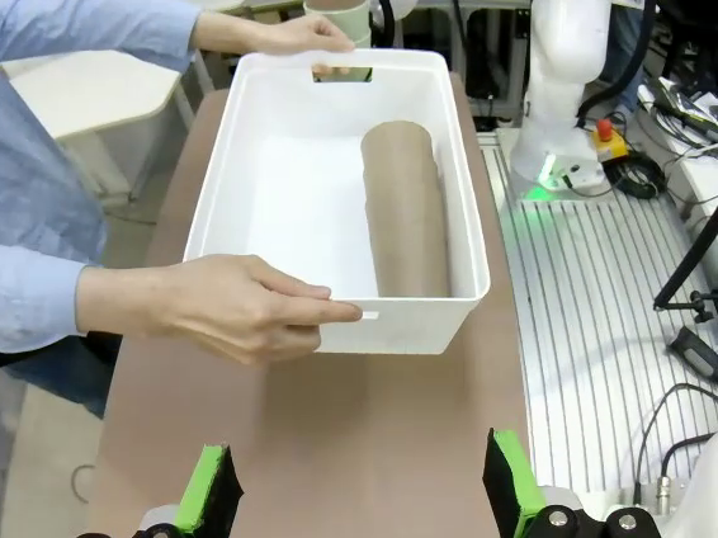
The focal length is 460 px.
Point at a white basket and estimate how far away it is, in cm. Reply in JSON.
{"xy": [282, 199], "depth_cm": 56.7}
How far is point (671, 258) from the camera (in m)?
0.76
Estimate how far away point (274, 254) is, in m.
0.53
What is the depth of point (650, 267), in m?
0.76
